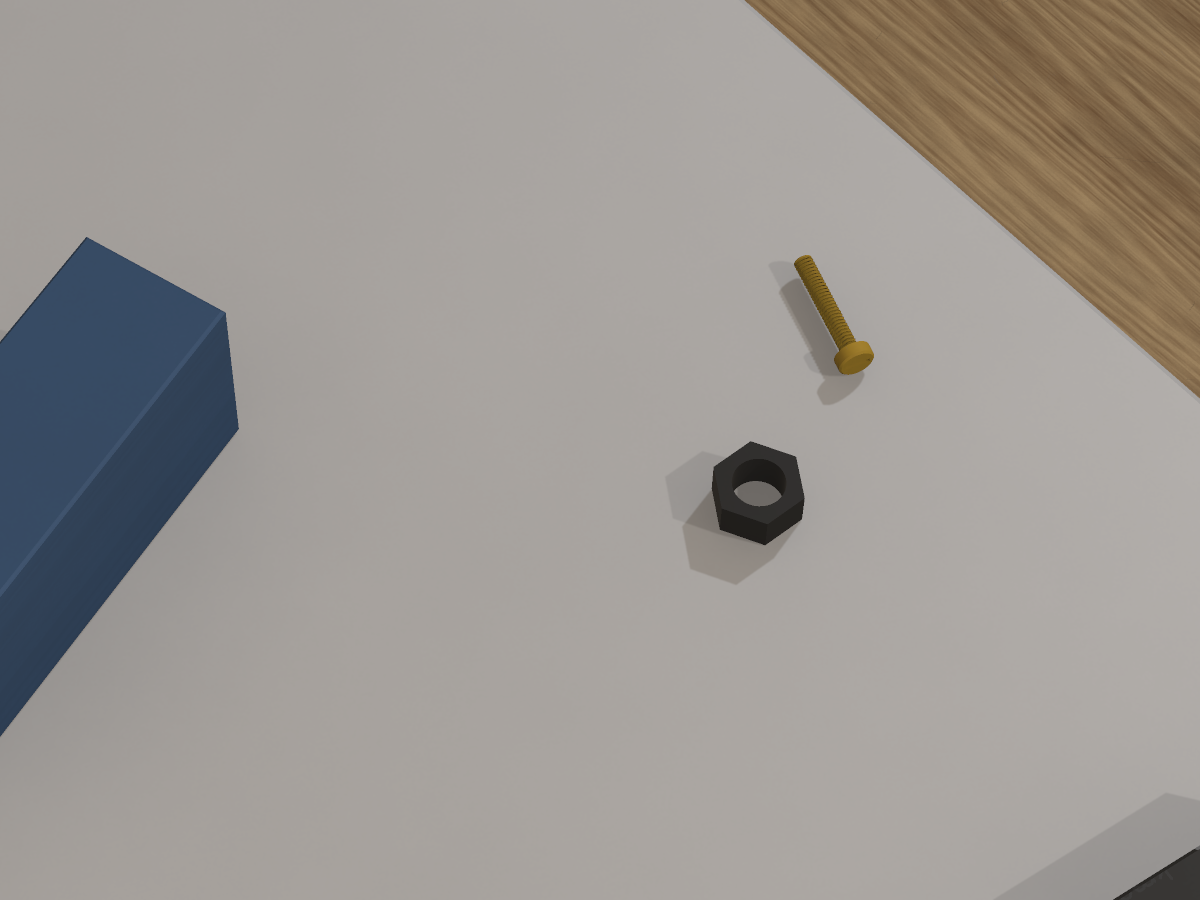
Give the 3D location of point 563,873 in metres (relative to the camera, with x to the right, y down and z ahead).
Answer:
(-0.007, 0.077, 0.722)

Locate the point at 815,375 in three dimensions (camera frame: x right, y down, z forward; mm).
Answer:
(42, -15, 777)

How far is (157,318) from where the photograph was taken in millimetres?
729

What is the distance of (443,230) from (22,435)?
0.113 m

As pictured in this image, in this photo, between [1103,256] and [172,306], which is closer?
[172,306]

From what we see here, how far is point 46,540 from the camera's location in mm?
707

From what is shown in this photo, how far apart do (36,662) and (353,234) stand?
0.116 meters

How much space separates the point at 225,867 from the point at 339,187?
0.151m

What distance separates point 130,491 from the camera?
28.81 inches

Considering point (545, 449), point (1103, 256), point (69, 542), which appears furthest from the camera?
point (1103, 256)

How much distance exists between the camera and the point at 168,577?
751mm

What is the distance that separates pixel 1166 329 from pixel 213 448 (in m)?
1.078

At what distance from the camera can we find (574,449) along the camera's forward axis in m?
0.767

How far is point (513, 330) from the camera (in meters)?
0.781

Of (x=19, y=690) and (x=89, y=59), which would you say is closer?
(x=19, y=690)

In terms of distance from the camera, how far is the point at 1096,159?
6.008ft

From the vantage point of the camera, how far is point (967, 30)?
1.867 m
